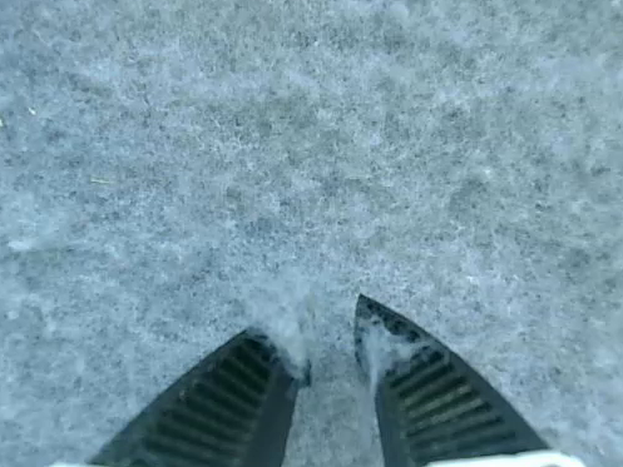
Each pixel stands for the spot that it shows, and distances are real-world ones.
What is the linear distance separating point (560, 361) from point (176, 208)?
97 millimetres

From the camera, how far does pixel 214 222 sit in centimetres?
13.8

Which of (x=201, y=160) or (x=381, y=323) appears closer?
(x=381, y=323)

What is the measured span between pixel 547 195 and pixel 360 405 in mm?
65

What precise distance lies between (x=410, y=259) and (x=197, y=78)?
2.69 inches

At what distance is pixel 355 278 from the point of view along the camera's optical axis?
0.133 m

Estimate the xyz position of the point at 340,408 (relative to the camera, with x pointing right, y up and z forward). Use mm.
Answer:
(7, -41, 132)

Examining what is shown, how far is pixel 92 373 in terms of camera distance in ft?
0.457

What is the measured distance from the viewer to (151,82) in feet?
0.464

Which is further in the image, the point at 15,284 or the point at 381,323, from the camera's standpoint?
the point at 15,284

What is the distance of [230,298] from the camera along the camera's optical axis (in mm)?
137

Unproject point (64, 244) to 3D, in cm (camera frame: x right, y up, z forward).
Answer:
(-6.1, -0.3, 14.2)

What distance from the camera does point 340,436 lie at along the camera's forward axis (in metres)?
0.131

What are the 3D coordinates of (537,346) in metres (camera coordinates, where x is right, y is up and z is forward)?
(0.051, -0.026, 0.128)

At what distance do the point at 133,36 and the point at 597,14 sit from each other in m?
0.112

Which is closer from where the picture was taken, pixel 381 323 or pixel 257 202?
pixel 381 323

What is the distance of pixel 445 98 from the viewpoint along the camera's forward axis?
133 millimetres

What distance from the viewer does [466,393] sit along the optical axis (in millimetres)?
97

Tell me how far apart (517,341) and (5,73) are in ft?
0.464

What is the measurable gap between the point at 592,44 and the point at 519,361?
0.247 feet

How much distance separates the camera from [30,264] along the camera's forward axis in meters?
0.142
